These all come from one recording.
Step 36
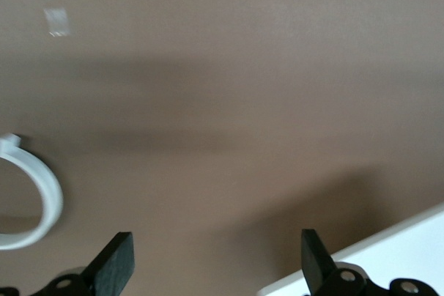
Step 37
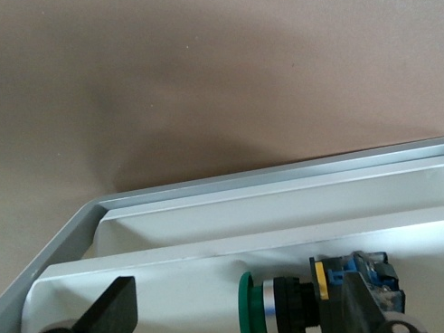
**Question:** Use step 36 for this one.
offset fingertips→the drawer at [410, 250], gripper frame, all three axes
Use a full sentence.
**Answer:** The fingertips will meet the drawer at [410, 250] after a gripper-frame move of 0.204 m to the right, 0.087 m down and 0.143 m forward.

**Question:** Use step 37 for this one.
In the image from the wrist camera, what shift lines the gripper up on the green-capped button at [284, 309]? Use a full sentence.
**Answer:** In the plane at right angles to the fingers, the tool must move to align with the green-capped button at [284, 309] by 0.020 m to the right and 0.011 m down.

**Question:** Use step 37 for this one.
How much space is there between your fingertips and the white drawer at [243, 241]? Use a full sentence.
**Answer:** Distance from the claw tips to the white drawer at [243, 241] is estimated at 0.025 m.

